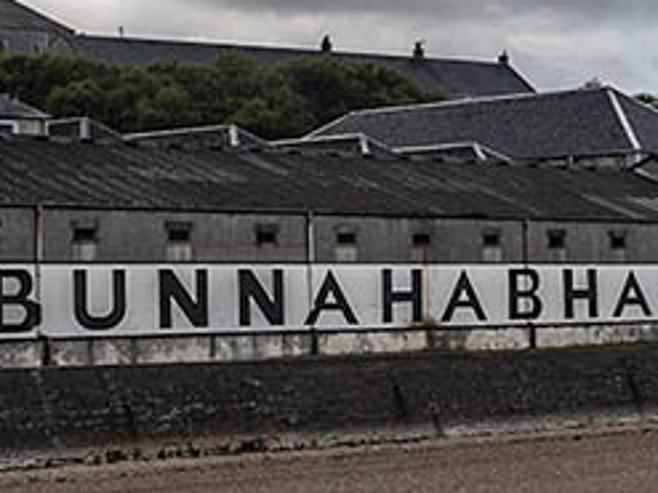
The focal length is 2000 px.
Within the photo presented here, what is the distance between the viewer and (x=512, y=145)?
78.8 meters

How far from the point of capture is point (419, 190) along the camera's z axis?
54687mm

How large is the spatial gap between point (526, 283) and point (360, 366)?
14.2 m

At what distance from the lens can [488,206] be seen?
178ft

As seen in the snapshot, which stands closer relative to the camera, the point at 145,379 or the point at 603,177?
the point at 145,379

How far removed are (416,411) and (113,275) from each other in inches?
315

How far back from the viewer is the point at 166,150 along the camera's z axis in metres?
52.7

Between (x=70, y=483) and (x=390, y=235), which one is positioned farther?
(x=390, y=235)

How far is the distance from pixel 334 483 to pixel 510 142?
45.9m

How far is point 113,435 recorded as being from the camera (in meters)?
35.5

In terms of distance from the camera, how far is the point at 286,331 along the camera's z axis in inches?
1865

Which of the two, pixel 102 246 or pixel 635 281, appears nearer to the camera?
pixel 102 246

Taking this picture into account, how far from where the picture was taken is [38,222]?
142ft

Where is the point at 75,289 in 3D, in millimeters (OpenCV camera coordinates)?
(-5469, 922, 43607)

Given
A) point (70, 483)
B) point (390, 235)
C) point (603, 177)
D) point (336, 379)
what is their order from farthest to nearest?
point (603, 177)
point (390, 235)
point (336, 379)
point (70, 483)

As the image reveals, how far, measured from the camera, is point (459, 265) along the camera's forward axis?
51.9m

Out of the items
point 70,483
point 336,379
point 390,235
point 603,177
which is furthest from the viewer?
point 603,177

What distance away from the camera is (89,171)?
47605mm

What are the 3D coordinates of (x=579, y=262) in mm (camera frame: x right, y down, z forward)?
(6919, 443, 54888)

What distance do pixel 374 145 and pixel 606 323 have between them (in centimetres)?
2475

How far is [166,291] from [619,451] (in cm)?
1138

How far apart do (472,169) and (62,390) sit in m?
27.7

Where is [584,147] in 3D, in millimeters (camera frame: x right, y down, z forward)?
(9714, -3746, 75420)
